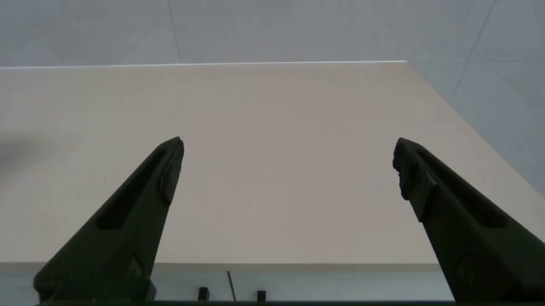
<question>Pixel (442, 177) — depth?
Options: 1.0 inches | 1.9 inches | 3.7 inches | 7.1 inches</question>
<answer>3.7 inches</answer>
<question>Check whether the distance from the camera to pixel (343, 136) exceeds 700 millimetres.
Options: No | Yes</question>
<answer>No</answer>
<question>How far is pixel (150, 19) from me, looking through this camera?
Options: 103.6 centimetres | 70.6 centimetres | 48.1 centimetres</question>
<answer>70.6 centimetres</answer>
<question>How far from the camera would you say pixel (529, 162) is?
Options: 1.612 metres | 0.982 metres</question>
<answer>0.982 metres</answer>
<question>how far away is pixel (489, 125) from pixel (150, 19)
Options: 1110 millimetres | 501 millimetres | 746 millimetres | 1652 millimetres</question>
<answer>1110 millimetres</answer>
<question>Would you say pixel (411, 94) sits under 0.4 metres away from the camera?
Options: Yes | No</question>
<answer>No</answer>
